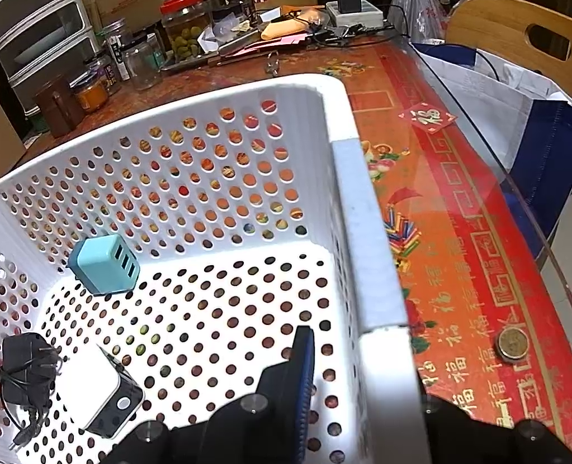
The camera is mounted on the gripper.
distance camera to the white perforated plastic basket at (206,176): 21 centimeters
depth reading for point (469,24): 50 centimeters
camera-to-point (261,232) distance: 23 centimeters
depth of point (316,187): 20 centimeters
